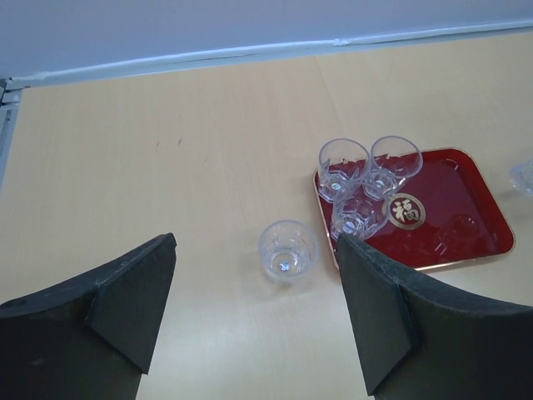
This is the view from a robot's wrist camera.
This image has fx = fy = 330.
To centre the gold emblem in view, should the wrist camera pan left or right?
[A] right
[B] left
[A] right
If this photo were flipped vertically, which side would the gold emblem be on, left or right?
[A] right
[B] left
[A] right
